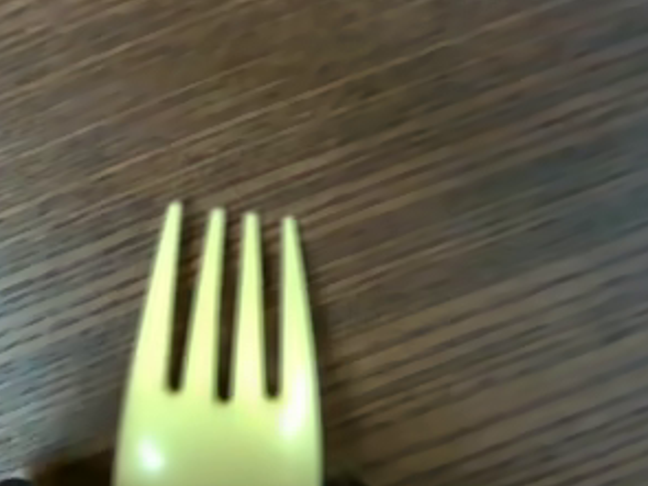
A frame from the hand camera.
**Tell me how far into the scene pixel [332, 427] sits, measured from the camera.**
The depth is 4 inches.

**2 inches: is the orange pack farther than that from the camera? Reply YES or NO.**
This photo doesn't show any orange pack.

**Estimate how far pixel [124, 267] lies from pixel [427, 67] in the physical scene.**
That's roughly 2 inches.

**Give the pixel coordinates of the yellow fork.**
[218, 449]

